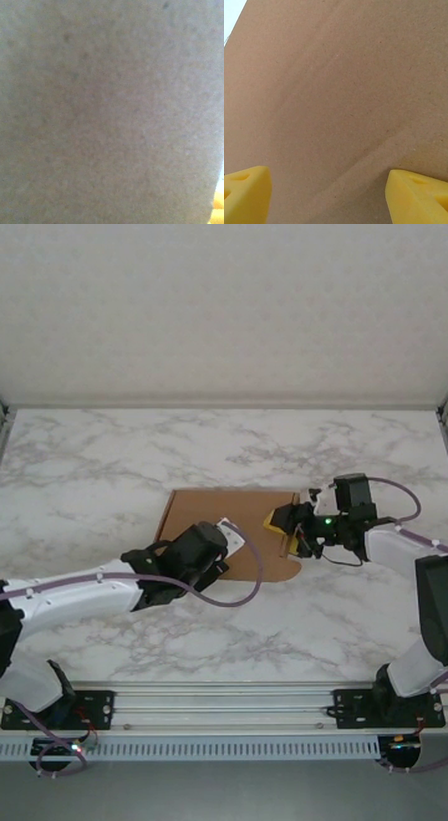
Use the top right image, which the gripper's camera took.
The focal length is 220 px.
Compared with the fingertips, the paper box near [375, 78] sits off to the side by 1.9 centimetres to the right.
In the pointing direction, the distance still to close between the jaws and the paper box near [375, 78] is 2.5 centimetres.
For pointing at the paper box near [375, 78], the required shift in the wrist image is up.
